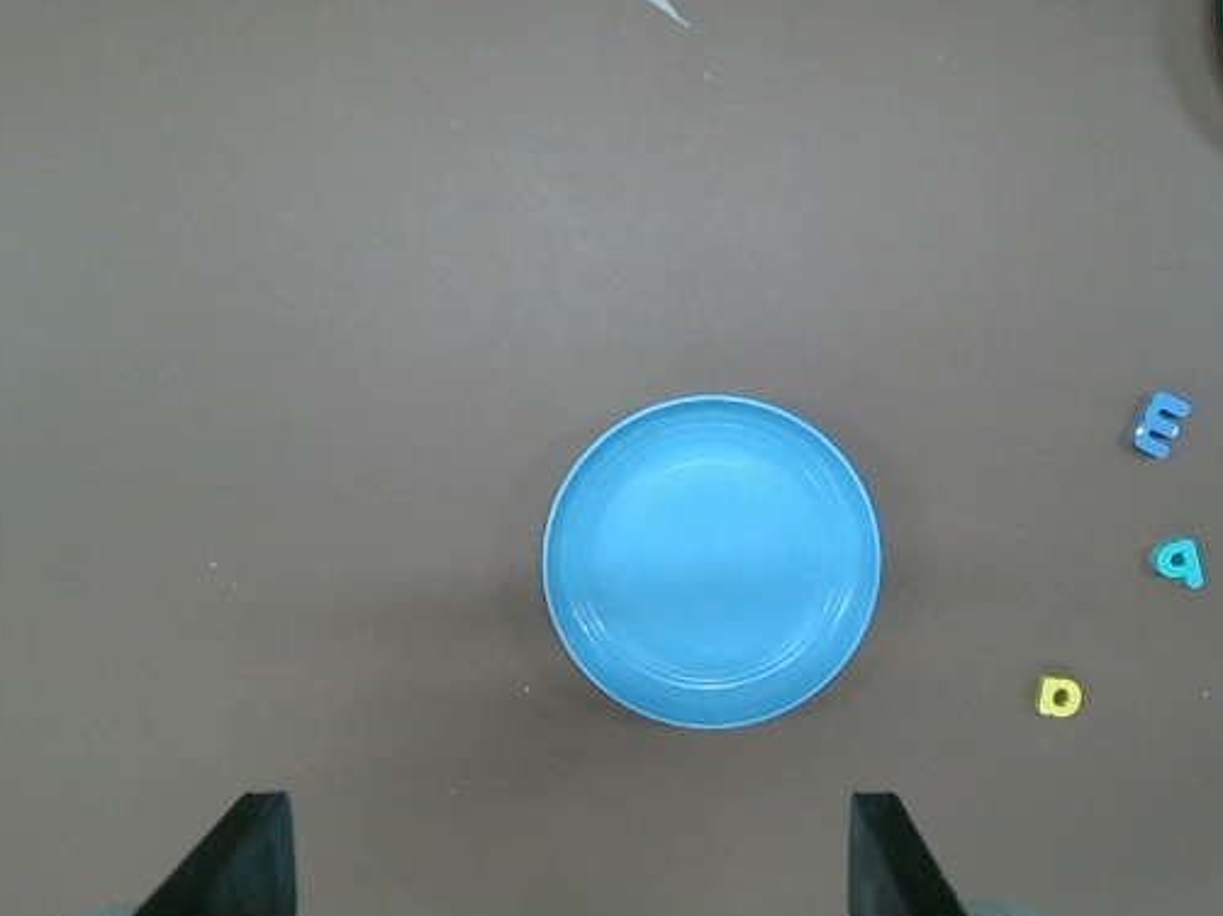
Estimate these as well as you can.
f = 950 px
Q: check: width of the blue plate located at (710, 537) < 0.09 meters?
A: no
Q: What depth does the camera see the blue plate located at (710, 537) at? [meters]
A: 0.567 meters
